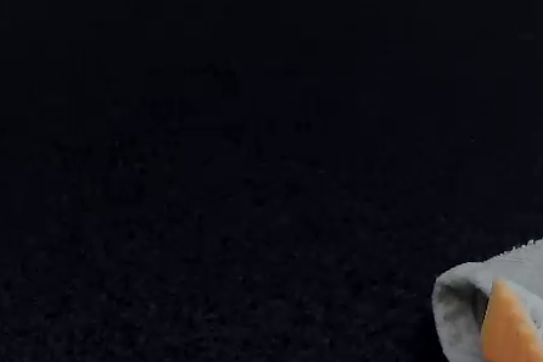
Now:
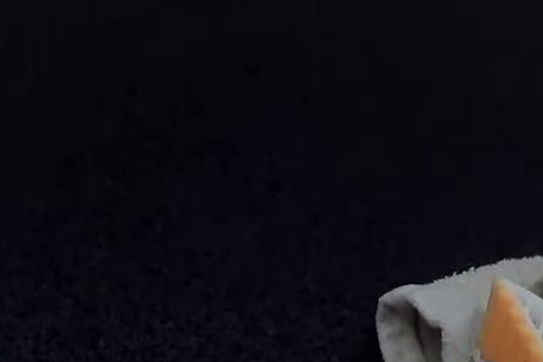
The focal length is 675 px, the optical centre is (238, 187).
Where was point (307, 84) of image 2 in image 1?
[340, 56]
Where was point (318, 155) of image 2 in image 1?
[358, 129]
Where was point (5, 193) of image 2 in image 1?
[30, 186]
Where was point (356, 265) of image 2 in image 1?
[405, 243]
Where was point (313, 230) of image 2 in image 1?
[358, 209]
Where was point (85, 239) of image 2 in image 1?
[118, 230]
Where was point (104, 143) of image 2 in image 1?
[132, 127]
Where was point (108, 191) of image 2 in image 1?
[140, 178]
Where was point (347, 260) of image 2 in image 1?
[396, 238]
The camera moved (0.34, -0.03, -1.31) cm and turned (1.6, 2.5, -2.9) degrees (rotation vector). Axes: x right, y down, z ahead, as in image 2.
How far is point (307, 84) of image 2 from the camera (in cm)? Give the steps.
Same point in image 1: (340, 56)
Lens distortion: small
With the camera's turn undone = (340, 56) rotated by (-1.6, -2.5, 2.9) degrees = (316, 81)
Parallax in x = 316 - 307 = 9 px, too small to triangulate
Depth ≈ 30.1 cm
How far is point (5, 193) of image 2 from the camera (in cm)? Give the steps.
Same point in image 1: (30, 186)
Lens distortion: too large to triangulate
Depth ≈ 23.5 cm
